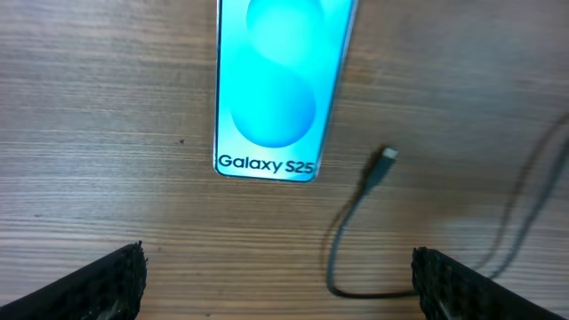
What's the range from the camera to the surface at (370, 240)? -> It's roughly 248 mm from the lens.
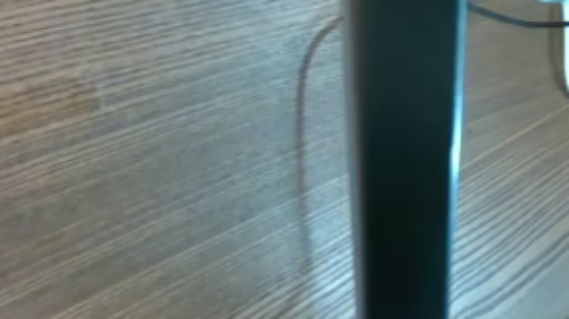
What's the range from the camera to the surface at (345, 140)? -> It's roughly 365 mm from the lens.
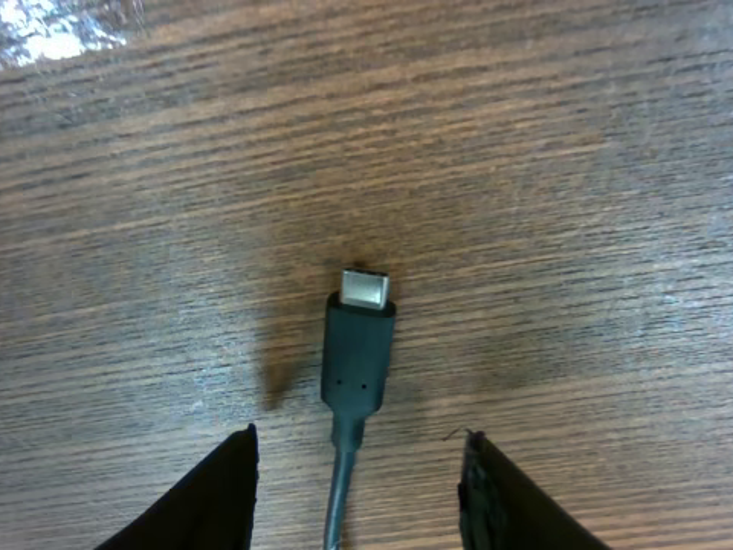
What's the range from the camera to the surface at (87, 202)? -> It's roughly 81 mm from the lens.
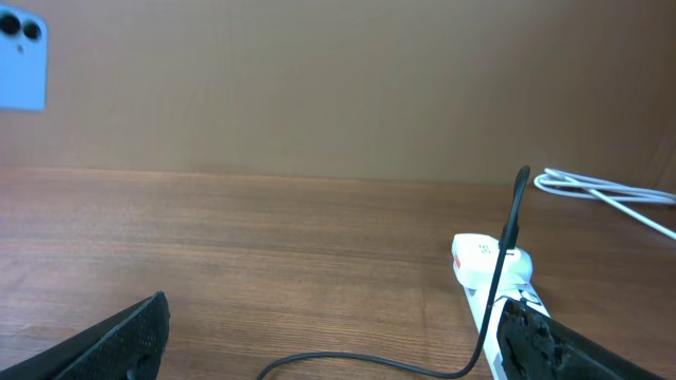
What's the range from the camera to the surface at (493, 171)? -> It's roughly 611 mm from the lens.
